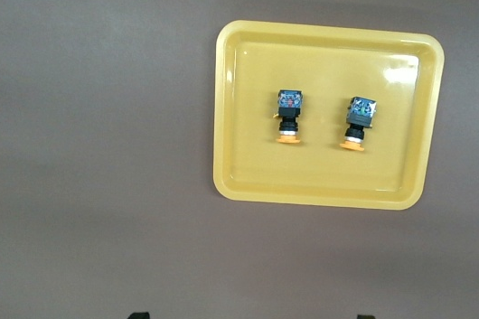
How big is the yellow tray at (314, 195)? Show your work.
True span ≈ 33.2 cm
Edges: (214, 108), (433, 123)
Span in the image = sqrt((433 - 214)^2 + (123 - 108)^2) = 220 px
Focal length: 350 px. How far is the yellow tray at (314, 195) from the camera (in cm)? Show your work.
Distance = focal length * true span / span in the image = 350 * 33.2 / 220 = 52.8 cm
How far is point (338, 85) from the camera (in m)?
0.542
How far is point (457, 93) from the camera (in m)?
0.545
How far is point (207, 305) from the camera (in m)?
0.631
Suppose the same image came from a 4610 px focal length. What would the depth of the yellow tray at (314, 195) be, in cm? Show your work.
Distance = focal length * true span / span in the image = 4610 * 33.2 / 220 = 695.7 cm
